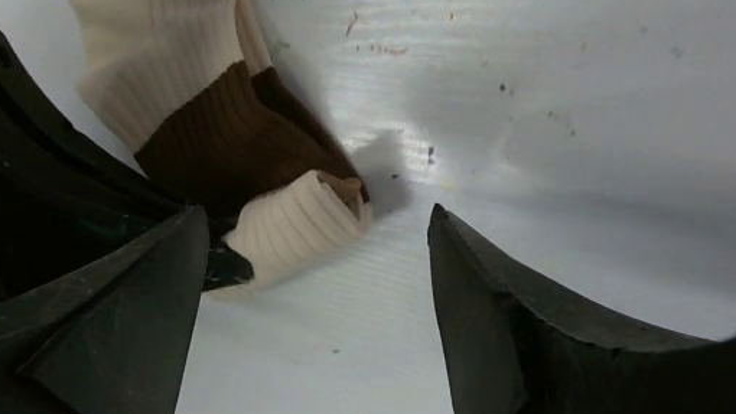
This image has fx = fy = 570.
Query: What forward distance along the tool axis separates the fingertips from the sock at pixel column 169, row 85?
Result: Around 8.7 centimetres to go.
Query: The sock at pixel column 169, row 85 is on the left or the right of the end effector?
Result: The sock at pixel column 169, row 85? left.
